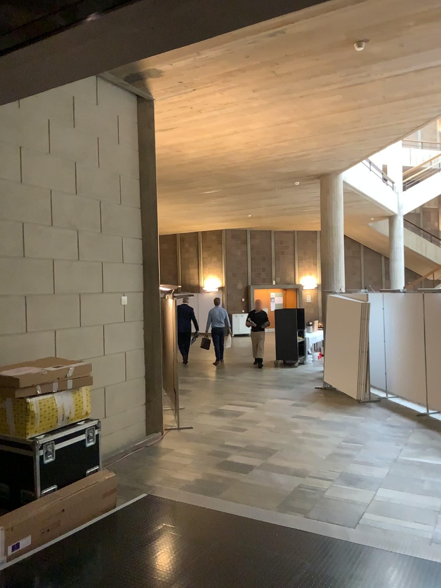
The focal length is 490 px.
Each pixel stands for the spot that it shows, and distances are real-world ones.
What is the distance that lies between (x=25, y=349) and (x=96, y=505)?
156cm

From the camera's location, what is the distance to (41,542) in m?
3.91

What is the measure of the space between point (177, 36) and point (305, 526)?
3.90 metres

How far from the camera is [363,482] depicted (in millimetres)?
4957

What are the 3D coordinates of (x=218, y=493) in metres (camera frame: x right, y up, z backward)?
(-0.03, -1.97, -4.78)

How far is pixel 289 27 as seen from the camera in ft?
5.53

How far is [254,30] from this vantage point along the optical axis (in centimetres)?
169

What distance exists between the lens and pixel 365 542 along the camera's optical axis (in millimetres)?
3922

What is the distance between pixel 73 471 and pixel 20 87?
3528 mm

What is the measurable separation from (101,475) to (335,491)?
89.0 inches

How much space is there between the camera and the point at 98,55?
6.06 feet

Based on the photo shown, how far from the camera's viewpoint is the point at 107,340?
494 centimetres

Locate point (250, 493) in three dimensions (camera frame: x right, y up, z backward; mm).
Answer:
(282, -1966, -4777)

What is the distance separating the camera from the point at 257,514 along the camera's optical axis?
14.6 ft

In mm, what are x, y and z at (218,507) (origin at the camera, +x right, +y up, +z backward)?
(-30, -2040, -4641)

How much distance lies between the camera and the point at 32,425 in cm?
431
